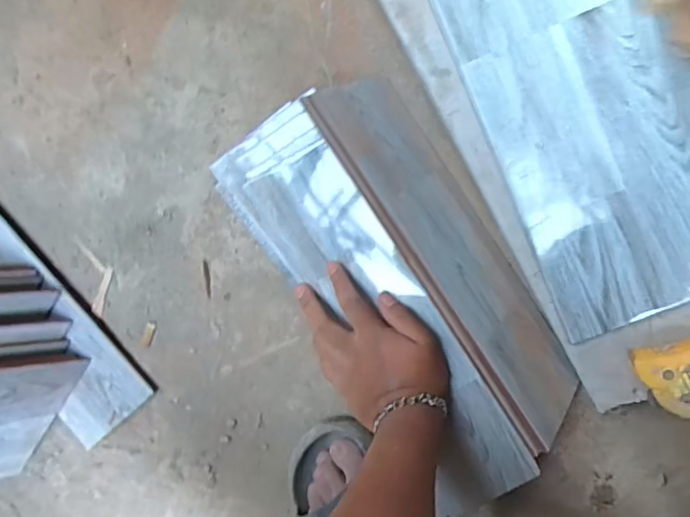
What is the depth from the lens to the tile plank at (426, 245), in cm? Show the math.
Edge pixels: (338, 86), (561, 425)
True size across the line of sight ≈ 40.7 cm
Size in pixels = √((561 - 338)² + (425 - 86)²) = 406 px
Focal length ≈ 520 px
Distance = focal length × true size / size in pixels = 520 × 40.7 / 406 = 52.1 cm
